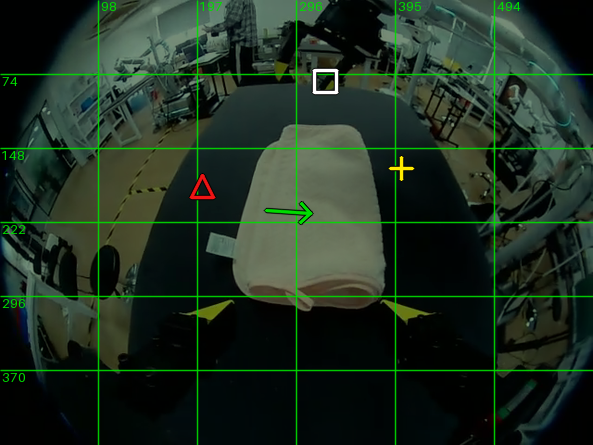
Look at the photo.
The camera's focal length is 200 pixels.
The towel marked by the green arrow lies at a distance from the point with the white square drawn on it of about 24.1 cm.
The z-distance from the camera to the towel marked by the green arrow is 26.7 cm.
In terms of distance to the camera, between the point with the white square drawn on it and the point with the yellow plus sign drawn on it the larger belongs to the point with the yellow plus sign drawn on it.
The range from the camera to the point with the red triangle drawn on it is 34.0 cm.
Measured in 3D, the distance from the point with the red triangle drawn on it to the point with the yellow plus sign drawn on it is 42.0 cm.
